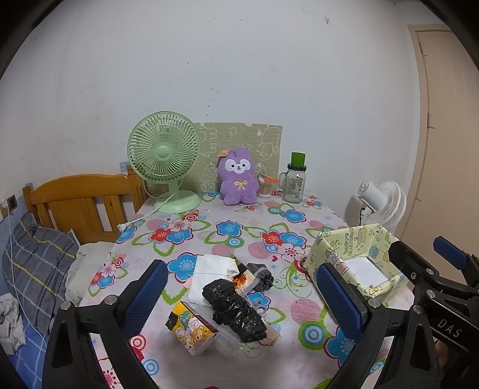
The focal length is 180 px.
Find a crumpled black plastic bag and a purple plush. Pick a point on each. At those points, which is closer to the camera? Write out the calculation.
Crumpled black plastic bag: pixel (235, 310), depth ≈ 22.7 cm
Purple plush: pixel (239, 178), depth ≈ 62.8 cm
Compare the depths: 22.7 < 62.8
Closer: crumpled black plastic bag
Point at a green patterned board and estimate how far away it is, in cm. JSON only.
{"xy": [263, 144], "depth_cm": 71.0}
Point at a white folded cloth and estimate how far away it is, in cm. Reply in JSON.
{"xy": [210, 271], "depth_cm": 28.9}
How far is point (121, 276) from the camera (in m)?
0.309
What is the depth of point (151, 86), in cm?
53.0
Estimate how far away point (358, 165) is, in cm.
80.8
